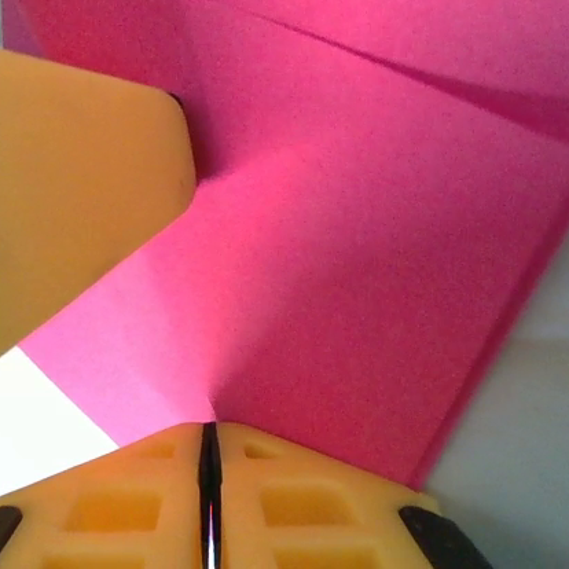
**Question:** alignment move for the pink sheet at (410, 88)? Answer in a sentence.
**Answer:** Relative to where the gripper currently aims, the pink sheet lies 1.9 cm right and 6.3 cm up.

